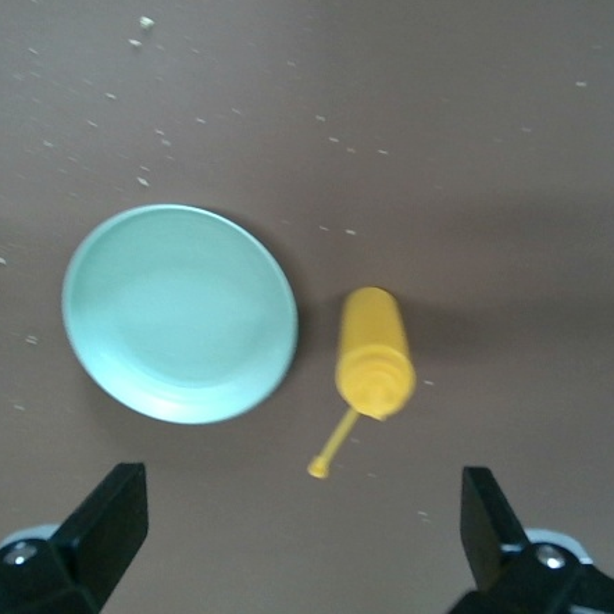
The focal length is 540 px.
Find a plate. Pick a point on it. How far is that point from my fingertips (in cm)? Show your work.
Where the fingertips would meet: at (309, 479), depth ≈ 16.4 cm
Plate: at (179, 307), depth ≈ 47.7 cm
Forward = object depth − fingertip depth = 47.7 − 16.4 = 31.3 cm
Right of the fingertips ≈ -13.6 cm
Down from the fingertips ≈ -3.8 cm
Distance = √(forward² + right² + down²) = √(31.3² + (-13.6)² + (-3.8)²) = 34.3 cm
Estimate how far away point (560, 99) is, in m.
0.422
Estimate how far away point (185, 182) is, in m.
0.449
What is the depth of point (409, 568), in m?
0.559
